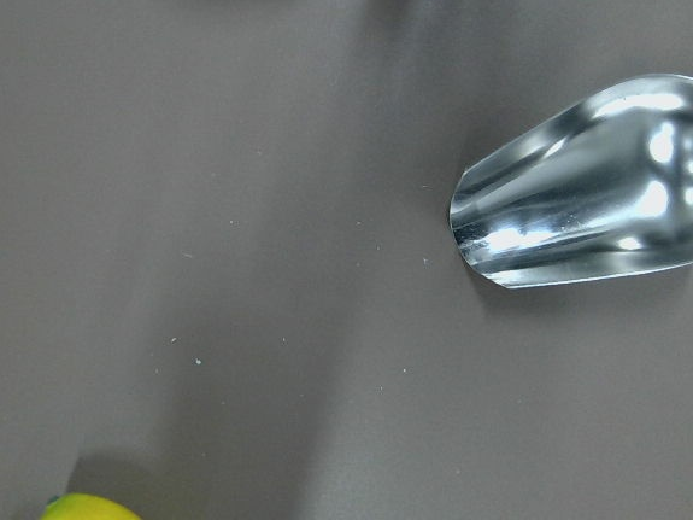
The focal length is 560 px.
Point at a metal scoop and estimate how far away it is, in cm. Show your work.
Pixel: (585, 199)
Edge pixels: (566, 110), (587, 280)
Span in pixels = √((587 - 566)² + (280 - 110)²) = 171 px
Actual span ≈ 9.1 cm
Depth = focal length × actual span / span in pixels = 560 × 9.1 / 171 = 29.8 cm
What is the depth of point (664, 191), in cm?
28.9
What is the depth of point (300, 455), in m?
0.319
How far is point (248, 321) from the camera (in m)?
0.328
